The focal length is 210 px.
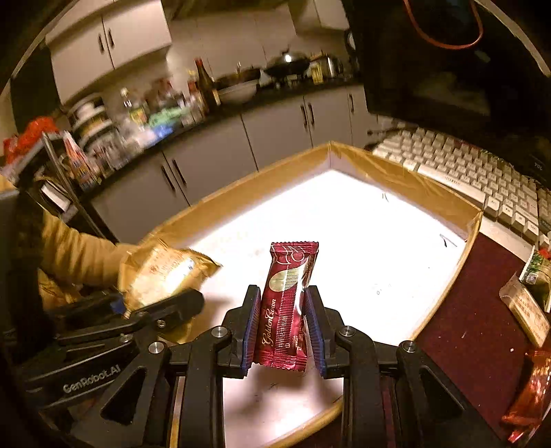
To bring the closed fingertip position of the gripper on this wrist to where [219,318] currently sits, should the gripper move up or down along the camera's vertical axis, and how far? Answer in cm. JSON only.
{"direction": "down", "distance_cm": 3.3}

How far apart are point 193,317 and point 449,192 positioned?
256mm

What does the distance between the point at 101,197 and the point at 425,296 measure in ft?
3.31

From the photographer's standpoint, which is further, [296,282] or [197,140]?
[197,140]

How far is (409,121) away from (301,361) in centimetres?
40.4

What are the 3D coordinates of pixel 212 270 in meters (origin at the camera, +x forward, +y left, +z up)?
(0.174, 0.058, -0.029)

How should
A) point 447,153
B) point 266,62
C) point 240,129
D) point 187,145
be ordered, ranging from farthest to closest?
1. point 266,62
2. point 240,129
3. point 187,145
4. point 447,153

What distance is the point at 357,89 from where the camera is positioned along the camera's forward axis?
1123mm

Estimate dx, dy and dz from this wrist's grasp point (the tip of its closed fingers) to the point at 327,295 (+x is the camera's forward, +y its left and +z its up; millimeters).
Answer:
(36, -37, -11)

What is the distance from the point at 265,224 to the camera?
0.24 m

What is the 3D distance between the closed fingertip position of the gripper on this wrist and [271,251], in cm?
3.0

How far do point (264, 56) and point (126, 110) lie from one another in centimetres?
104.3

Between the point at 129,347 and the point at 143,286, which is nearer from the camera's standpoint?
the point at 129,347

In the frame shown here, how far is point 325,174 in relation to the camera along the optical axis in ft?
0.97

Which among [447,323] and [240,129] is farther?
[240,129]

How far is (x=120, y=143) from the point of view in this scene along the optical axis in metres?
0.64

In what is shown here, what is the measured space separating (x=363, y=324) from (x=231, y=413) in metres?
0.12

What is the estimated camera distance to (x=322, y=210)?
242 mm

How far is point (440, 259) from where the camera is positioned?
159mm

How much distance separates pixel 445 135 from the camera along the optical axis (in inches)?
9.62

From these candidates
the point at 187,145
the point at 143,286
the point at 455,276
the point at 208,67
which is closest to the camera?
the point at 455,276

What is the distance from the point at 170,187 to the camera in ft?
2.67

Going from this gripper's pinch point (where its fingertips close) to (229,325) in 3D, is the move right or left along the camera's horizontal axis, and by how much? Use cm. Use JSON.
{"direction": "left", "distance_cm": 2.3}

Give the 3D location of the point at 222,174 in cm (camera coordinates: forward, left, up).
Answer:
(93.3, 26.5, 28.9)

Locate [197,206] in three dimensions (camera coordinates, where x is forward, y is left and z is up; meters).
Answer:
(0.228, 0.094, 0.034)

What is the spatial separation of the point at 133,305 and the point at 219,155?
87.0 centimetres

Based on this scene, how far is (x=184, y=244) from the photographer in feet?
0.78
